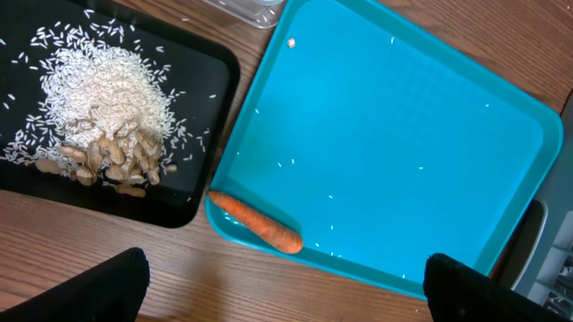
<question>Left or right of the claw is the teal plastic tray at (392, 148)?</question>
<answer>Right, no doubt.</answer>
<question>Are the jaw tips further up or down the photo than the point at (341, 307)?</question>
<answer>The jaw tips are further up in the photo.</answer>
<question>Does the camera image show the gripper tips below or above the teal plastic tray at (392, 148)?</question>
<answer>The gripper tips appear below the teal plastic tray at (392, 148) in the camera image.</answer>
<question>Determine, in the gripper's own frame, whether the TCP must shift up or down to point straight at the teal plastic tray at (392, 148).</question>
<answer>Move the gripper down.</answer>
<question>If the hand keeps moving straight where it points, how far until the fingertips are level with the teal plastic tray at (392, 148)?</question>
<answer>25.6cm forward.</answer>
